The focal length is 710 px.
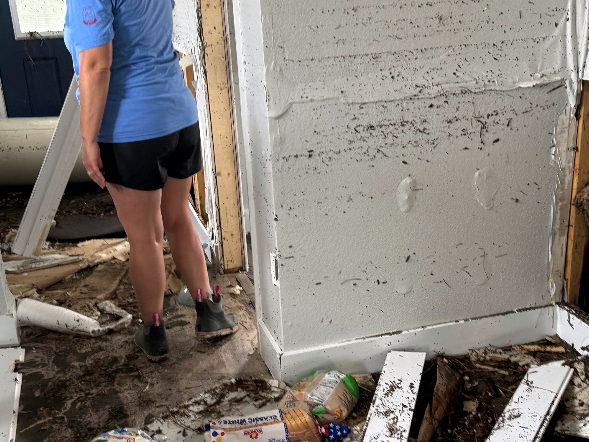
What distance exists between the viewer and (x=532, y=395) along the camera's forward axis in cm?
200

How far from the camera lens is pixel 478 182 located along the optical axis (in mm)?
2258

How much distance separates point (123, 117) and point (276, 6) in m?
0.60

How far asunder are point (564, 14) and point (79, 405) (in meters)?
1.94

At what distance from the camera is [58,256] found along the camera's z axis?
3.43 metres

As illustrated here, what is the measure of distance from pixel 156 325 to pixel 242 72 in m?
0.98

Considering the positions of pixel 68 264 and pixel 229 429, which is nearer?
pixel 229 429

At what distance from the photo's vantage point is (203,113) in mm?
3119

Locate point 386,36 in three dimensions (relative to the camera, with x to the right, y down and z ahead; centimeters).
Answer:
(26, -53, 203)

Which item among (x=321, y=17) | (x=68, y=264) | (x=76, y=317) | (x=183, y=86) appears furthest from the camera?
(x=68, y=264)

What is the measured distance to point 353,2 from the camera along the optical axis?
6.49 feet

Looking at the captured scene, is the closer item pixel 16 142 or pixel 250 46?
pixel 250 46

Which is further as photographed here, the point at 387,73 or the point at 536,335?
the point at 536,335

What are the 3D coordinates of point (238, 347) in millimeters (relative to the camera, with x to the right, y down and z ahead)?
(-200, 461, 2625)

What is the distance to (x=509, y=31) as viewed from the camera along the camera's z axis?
2.12 m

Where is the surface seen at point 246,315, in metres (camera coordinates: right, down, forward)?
(-0.19, 0.38, 2.86)

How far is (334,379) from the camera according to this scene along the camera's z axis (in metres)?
2.23

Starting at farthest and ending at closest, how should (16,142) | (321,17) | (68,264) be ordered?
1. (16,142)
2. (68,264)
3. (321,17)

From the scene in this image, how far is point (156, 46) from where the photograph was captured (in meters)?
2.21

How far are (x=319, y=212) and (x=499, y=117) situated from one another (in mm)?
645

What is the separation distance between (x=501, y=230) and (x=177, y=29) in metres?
1.92

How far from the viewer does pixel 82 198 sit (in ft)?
14.5

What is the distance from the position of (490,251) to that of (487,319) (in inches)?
9.9
